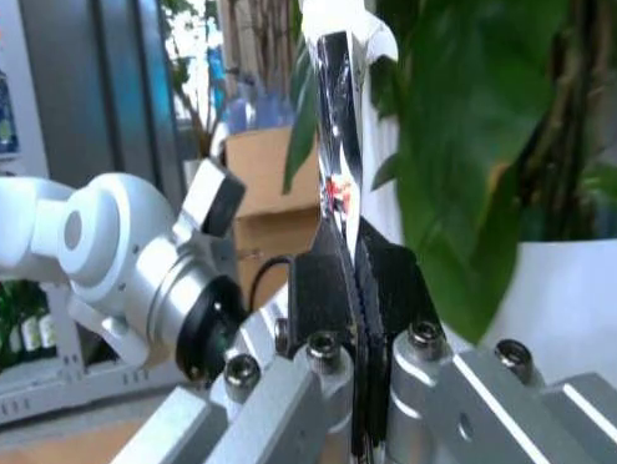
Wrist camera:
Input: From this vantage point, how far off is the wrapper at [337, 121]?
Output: 12.9 centimeters.
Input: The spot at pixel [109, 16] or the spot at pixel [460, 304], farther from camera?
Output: The spot at pixel [109, 16].
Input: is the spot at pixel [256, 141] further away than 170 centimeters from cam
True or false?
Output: False.
